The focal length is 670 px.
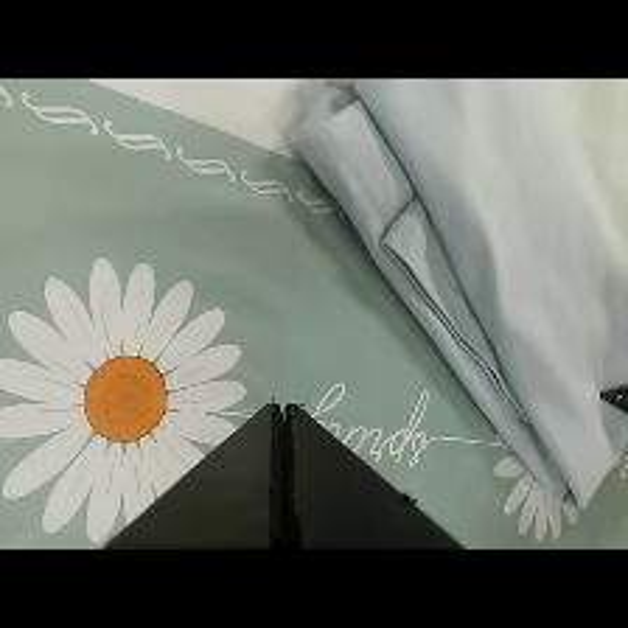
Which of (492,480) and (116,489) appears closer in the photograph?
(116,489)

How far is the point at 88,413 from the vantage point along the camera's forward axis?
11.18 inches

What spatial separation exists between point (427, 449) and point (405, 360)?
0.06 metres

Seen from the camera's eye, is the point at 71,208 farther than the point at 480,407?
No

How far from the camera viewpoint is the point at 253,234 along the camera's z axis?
0.33 meters

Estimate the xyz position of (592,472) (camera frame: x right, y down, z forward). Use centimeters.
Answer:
(19.8, 9.7, 44.5)

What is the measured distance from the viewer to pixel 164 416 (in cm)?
30.4

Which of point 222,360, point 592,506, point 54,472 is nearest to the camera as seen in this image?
point 54,472

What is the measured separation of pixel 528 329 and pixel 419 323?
0.07 meters

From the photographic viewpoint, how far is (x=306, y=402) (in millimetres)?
350

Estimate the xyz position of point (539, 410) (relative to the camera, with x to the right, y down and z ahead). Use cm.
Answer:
(15.6, 5.4, 42.6)

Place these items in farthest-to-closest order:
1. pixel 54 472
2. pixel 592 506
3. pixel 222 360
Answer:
pixel 592 506, pixel 222 360, pixel 54 472

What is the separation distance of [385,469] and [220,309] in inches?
5.43

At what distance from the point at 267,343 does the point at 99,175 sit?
0.369 feet

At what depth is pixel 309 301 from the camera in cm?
35.2

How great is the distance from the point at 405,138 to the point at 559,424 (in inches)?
8.15

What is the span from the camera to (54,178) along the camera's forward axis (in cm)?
27.8

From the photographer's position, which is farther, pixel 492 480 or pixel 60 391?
pixel 492 480

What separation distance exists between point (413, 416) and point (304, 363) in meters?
0.09

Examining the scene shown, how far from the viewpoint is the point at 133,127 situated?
0.978 ft

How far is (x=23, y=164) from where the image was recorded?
0.27 meters

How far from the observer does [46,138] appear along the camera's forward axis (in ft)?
0.91

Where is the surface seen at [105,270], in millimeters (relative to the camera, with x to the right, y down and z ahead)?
(-81, -23, 290)
